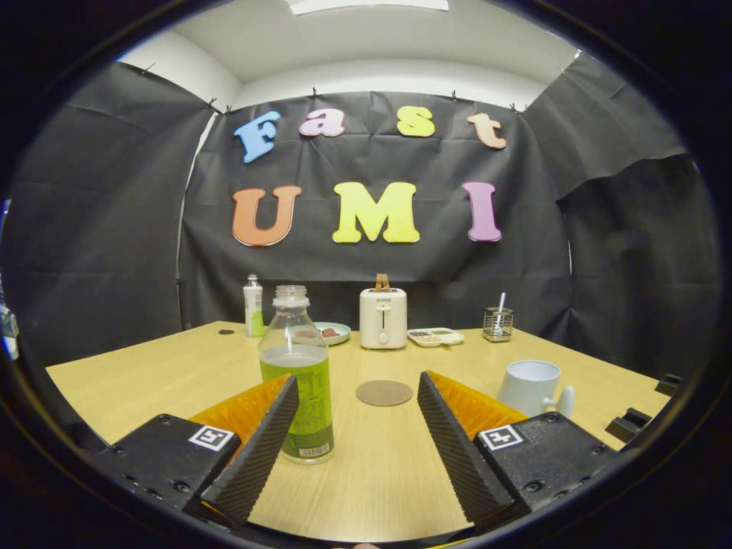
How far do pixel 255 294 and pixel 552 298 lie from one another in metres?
1.17

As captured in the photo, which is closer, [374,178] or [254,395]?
[254,395]

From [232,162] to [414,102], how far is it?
99.4cm

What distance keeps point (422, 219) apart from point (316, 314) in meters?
0.59

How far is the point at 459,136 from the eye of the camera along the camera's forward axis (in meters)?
0.95

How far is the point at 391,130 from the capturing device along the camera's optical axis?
948 mm

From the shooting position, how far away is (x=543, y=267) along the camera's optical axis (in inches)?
34.42

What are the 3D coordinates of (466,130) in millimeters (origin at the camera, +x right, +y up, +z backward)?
(509, 840, -951)

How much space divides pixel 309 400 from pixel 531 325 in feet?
3.47

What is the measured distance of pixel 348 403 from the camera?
1.016 feet

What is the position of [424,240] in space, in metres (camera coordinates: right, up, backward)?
(0.228, 0.152, -0.935)

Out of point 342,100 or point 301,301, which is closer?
point 301,301

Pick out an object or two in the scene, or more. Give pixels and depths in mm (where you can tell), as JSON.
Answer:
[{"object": "round brown coaster", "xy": [384, 392], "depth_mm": 354}, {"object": "plate", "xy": [332, 332]}, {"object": "white cup", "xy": [531, 388], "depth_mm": 198}, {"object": "wooden table", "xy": [172, 374], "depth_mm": 306}, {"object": "white toaster", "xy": [382, 318], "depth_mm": 599}, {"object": "wire holder", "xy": [498, 322]}]

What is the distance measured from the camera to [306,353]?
168mm

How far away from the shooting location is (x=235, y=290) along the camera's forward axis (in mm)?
895

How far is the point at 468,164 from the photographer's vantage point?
3.089 ft

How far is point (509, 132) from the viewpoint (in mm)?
914
